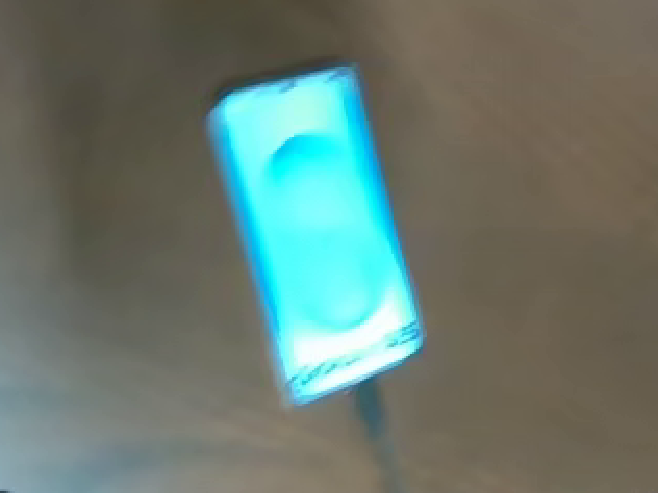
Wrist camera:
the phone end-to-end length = 148 mm
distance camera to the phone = 306 mm
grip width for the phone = 72 mm
